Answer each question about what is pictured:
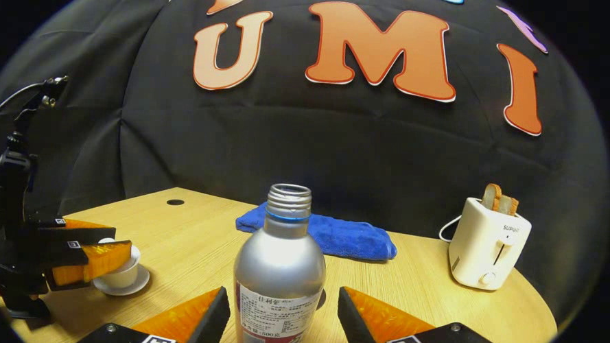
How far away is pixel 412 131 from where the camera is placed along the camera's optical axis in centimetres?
42.1

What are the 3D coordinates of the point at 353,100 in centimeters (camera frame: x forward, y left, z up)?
(44.8, -10.7, 17.6)

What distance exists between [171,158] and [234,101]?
325 millimetres

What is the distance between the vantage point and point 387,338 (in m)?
0.07

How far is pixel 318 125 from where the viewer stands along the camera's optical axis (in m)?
0.49

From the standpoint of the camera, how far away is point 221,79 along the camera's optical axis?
1.786 ft

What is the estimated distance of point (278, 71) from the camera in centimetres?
48.8

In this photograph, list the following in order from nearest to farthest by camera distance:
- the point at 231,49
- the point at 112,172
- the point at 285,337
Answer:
1. the point at 285,337
2. the point at 231,49
3. the point at 112,172

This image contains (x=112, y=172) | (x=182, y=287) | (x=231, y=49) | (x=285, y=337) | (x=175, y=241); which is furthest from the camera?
(x=112, y=172)

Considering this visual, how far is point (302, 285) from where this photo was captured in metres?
0.10

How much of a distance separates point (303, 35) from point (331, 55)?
10.5 centimetres

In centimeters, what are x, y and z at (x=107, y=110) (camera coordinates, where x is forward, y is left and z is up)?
(56.5, 74.9, 31.4)

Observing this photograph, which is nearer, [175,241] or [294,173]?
[175,241]

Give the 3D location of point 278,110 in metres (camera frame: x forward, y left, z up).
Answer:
(0.510, 0.059, 0.169)

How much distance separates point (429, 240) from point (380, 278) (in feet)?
0.79

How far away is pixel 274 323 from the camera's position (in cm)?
9.9

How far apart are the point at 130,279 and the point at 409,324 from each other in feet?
0.95

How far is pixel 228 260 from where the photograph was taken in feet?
1.00

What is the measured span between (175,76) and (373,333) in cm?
83.4

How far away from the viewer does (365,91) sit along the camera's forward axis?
1.427 ft

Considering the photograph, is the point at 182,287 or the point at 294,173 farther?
the point at 294,173

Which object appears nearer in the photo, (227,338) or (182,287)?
(227,338)

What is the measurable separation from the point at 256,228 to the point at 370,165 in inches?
11.19
